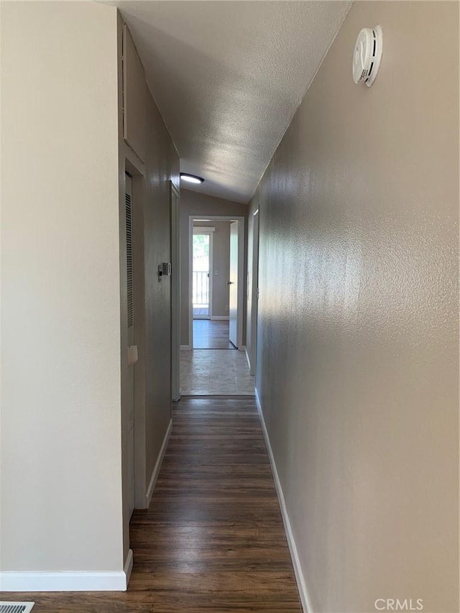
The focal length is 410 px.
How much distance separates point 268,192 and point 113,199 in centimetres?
205

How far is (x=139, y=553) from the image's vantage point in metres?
1.98

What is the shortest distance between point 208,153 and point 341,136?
2368 mm

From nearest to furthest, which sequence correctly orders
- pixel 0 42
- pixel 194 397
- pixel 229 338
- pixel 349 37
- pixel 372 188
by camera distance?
pixel 372 188 → pixel 349 37 → pixel 0 42 → pixel 194 397 → pixel 229 338

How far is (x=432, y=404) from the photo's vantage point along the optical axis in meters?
0.70

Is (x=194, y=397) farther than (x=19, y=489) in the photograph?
Yes

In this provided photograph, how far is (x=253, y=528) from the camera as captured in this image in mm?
2188

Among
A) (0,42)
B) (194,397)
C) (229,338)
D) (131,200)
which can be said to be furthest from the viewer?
(229,338)

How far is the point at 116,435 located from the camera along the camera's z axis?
1.71 meters

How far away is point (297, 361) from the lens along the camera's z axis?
192 cm

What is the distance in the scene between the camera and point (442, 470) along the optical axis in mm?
663

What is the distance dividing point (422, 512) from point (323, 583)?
2.90 feet

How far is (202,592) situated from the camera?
69.4 inches

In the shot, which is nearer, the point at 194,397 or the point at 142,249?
the point at 142,249

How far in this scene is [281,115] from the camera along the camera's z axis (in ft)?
7.33

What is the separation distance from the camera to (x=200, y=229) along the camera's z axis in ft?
29.9

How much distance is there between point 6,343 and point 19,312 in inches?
5.4

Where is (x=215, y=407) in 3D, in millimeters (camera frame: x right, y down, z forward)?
(-138, 988, 3986)

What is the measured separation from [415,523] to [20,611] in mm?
1694

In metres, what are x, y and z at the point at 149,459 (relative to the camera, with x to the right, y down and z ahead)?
(-0.49, 0.93, 2.48)

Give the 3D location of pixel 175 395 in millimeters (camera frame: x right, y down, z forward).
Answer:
(-546, 896, 4082)

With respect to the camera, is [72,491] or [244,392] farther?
[244,392]

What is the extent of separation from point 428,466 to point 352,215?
69 cm
